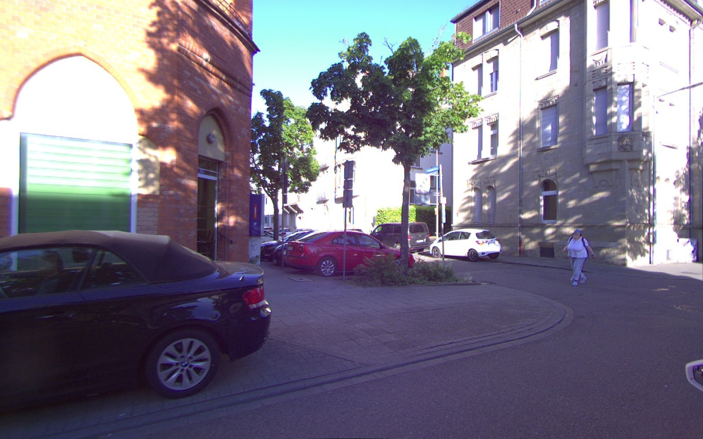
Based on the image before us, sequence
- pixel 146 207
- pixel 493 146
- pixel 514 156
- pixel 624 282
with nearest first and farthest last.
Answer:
pixel 146 207 → pixel 624 282 → pixel 514 156 → pixel 493 146

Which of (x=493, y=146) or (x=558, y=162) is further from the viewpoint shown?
(x=493, y=146)

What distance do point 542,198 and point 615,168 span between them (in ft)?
12.6

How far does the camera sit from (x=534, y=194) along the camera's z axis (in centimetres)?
1842

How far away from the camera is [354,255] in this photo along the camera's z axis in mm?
11541

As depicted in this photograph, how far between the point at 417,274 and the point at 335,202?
27129mm

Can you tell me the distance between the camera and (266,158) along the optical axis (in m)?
21.0

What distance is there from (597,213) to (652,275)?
14.9 feet

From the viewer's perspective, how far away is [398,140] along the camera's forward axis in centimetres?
980

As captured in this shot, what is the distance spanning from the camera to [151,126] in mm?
6346

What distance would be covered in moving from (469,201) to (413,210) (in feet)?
30.8

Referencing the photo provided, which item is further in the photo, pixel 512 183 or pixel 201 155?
pixel 512 183

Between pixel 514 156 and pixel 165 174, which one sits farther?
pixel 514 156

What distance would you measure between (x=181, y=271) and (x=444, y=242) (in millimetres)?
16835

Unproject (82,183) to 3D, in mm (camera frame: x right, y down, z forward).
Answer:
(-19082, -2635, 25368)

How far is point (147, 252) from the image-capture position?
3265 mm

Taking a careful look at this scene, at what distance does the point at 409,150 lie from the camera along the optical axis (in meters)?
11.1

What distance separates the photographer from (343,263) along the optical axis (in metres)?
11.3

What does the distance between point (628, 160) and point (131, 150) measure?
1769cm

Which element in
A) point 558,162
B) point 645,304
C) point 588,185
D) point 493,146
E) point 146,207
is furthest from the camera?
point 493,146

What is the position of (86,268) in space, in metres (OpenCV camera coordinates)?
(-2.18, 0.36, 2.94)

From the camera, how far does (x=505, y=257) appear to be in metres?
17.2

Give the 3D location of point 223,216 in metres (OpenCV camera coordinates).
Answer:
(-2.99, -0.12, 8.27)
